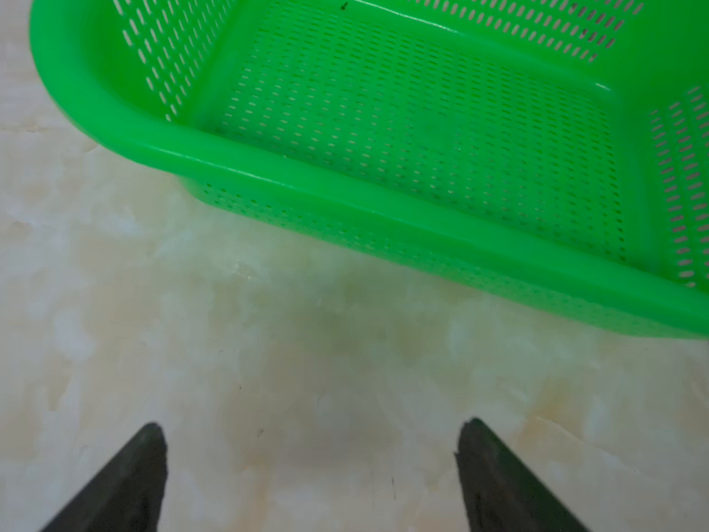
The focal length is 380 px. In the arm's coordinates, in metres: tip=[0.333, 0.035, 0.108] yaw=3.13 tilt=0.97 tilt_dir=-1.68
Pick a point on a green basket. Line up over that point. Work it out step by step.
Green basket: pixel (524, 91)
Going straight down, the gripper lands at: (278, 445)
Gap right in the image: about 0.180 m
Gap up in the image: about 0.223 m
Image right, in the arm's axes = (cos(yaw), sin(yaw)) = (cos(3.13), sin(3.13)) = (-1.000, 0.012)
Image up, in the arm's axes = (-sin(yaw), cos(yaw)) = (-0.012, -1.000)
Move = gap right * image right + gap up * image up = 0.180 * (-1.000, 0.012) + 0.223 * (-0.012, -1.000) = (-0.183, -0.221) m
New position = tip + move = (0.333, 0.035) + (-0.183, -0.221) = (0.150, -0.186) m
Length of the move = sqrt((-0.183)^2 + (-0.221)^2) = 0.287 m
Already lined up (within 0.02 m)? 0.287 >= 0.02, so no
